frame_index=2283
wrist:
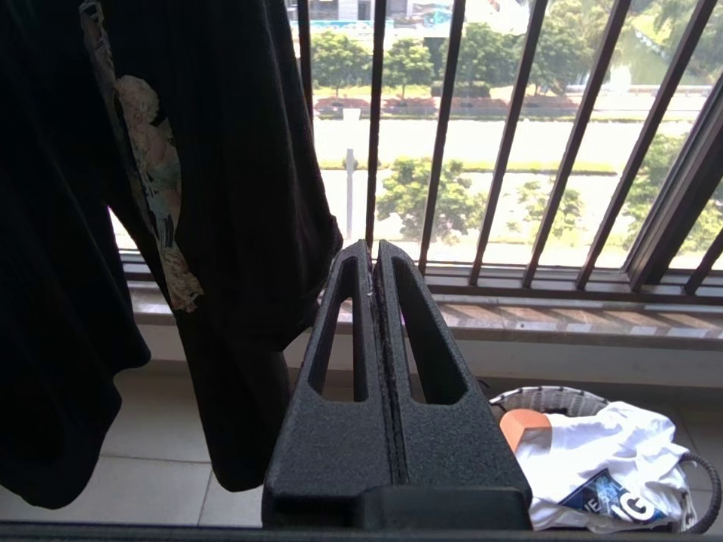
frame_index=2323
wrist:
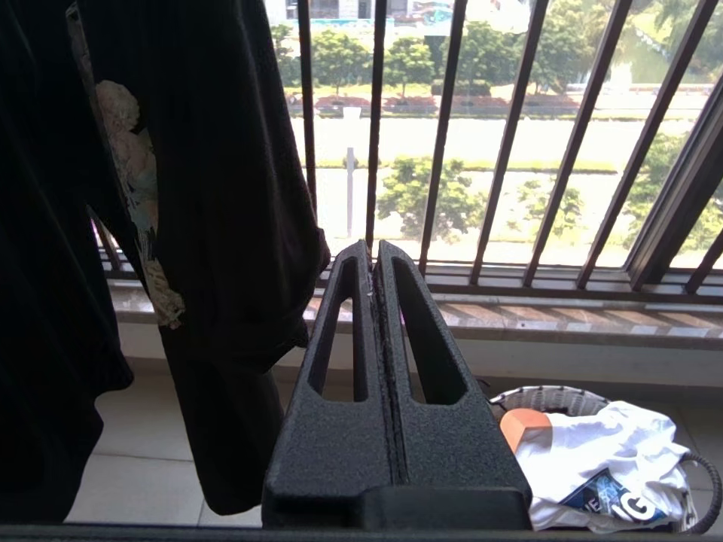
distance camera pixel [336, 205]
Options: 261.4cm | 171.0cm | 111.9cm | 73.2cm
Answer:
111.9cm
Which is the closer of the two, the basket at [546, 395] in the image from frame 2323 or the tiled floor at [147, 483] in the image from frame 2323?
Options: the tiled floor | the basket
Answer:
the basket
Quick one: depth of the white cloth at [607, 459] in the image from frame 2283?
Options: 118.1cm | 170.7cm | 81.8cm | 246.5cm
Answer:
81.8cm
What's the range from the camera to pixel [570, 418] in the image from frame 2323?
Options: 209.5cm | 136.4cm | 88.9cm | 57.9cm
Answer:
88.9cm
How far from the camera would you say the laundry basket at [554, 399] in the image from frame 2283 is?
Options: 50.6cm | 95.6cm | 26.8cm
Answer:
95.6cm
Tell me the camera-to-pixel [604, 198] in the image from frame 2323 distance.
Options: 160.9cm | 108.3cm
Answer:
108.3cm
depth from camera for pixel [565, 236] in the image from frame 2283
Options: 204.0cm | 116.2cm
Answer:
116.2cm
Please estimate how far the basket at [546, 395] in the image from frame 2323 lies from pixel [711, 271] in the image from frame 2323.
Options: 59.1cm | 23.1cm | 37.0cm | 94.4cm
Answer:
59.1cm
